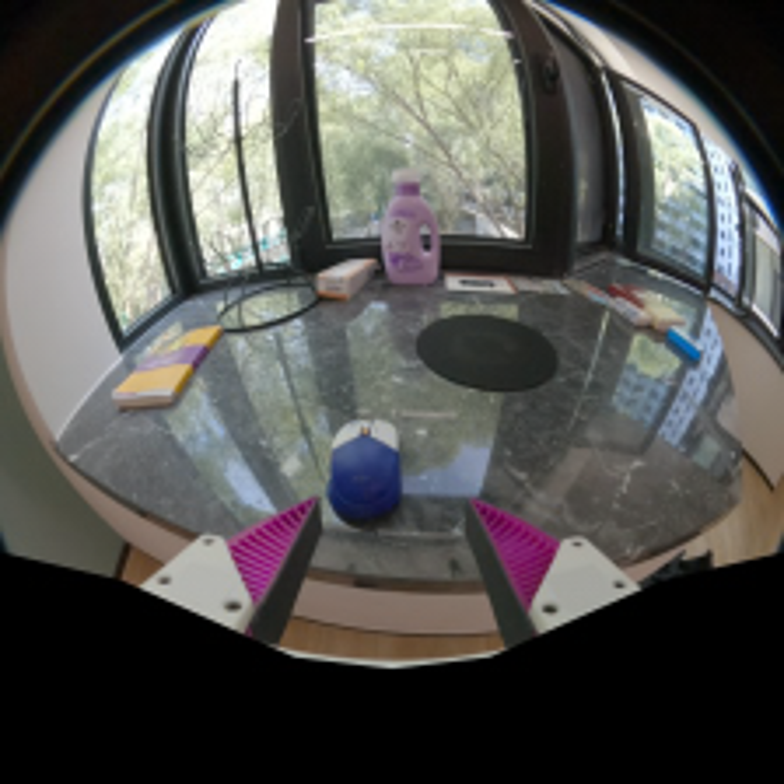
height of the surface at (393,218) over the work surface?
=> 15.8 centimeters
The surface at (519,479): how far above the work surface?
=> 0.0 centimeters
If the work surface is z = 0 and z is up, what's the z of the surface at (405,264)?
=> 5.3 centimeters
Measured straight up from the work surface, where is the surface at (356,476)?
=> 4.0 centimeters
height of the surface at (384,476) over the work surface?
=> 3.5 centimeters
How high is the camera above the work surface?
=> 23.4 centimeters
